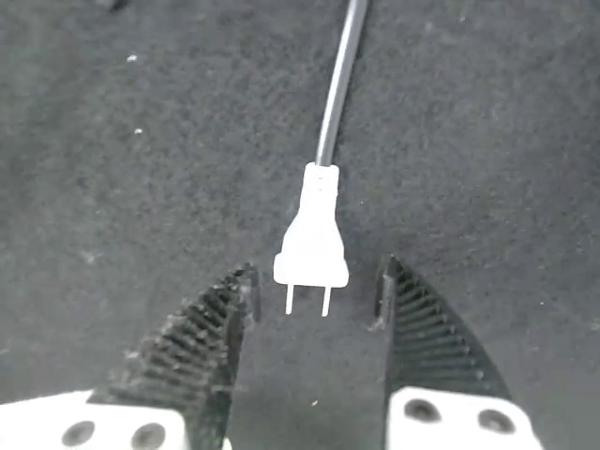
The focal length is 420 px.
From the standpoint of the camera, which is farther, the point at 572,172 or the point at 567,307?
the point at 567,307

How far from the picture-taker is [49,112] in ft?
0.41

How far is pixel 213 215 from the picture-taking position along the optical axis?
0.14m

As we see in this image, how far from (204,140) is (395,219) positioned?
0.209 feet

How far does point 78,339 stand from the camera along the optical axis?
0.529 feet

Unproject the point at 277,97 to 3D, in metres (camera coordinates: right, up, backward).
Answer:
(-0.005, 0.034, -0.120)

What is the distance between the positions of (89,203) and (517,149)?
0.13 metres

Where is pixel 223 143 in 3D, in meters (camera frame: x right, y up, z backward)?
(-0.021, 0.022, -0.126)

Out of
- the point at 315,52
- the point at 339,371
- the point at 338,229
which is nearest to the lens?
the point at 315,52

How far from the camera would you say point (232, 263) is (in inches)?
5.69

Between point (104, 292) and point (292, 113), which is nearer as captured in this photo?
point (292, 113)

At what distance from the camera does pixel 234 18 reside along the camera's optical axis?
4.37 inches

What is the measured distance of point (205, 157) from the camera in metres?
0.13

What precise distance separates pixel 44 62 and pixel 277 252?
0.285ft

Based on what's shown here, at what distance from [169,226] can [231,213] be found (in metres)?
0.02

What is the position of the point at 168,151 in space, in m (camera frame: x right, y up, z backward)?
(-0.038, 0.020, -0.128)

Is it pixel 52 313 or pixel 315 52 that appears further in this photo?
pixel 52 313

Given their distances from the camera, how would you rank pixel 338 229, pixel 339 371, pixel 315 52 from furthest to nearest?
pixel 339 371 > pixel 338 229 > pixel 315 52

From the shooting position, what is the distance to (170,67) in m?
0.12

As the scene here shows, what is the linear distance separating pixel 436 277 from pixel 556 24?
8.1 cm

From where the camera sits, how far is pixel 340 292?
14.9cm

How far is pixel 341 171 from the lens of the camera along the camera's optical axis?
12.9 cm

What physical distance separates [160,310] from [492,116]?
0.13m
